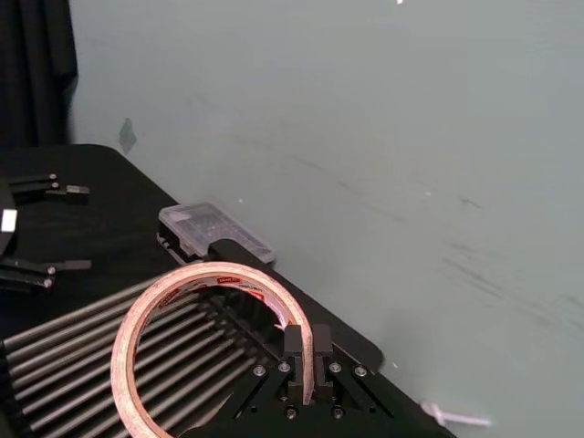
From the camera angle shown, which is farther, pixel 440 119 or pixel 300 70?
pixel 300 70

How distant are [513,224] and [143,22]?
2.071 feet

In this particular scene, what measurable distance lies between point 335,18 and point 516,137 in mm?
211

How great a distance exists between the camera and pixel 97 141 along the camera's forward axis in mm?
827

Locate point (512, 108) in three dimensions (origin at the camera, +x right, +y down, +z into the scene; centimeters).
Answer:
(17.3, -9.2, 28.2)

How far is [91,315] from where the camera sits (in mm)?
305

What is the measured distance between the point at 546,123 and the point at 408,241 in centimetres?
15.3

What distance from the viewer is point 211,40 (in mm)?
498

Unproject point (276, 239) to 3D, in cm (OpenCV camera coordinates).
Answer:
(-2.5, 2.1, 49.5)

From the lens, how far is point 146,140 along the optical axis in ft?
2.22

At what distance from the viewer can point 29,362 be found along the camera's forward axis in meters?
0.28

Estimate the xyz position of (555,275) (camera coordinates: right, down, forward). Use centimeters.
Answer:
(21.1, 4.1, 28.7)

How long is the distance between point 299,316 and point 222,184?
0.40m

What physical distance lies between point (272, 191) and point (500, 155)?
272 mm

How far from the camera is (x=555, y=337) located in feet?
0.97

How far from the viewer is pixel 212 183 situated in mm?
567

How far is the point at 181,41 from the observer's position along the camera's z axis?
545 mm

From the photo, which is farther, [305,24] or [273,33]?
[273,33]

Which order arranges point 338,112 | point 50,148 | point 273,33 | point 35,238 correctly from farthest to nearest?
point 50,148 → point 35,238 → point 273,33 → point 338,112

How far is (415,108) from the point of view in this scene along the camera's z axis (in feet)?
1.09

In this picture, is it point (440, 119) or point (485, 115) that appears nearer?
point (485, 115)

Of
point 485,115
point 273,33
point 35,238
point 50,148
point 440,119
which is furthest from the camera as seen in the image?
point 50,148

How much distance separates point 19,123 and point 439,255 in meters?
0.92
